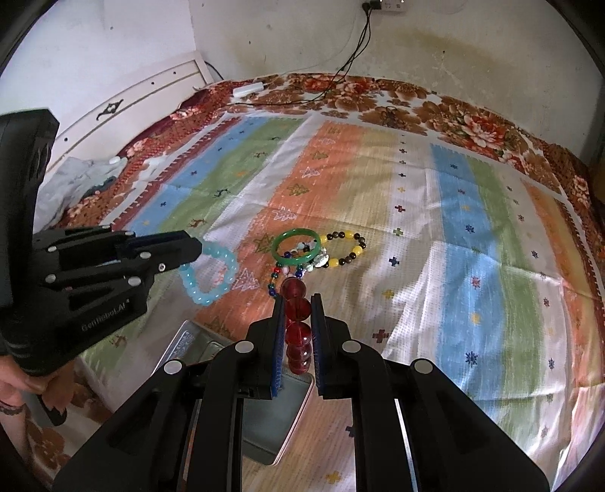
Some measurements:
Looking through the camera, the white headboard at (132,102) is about 663 millimeters away.
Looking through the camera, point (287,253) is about 329 millimeters away.
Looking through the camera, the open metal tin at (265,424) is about 190 millimeters away.
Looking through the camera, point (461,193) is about 404 millimeters away.
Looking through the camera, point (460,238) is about 327 millimeters away.
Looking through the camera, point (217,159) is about 525 millimeters away.
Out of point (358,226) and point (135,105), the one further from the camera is point (135,105).
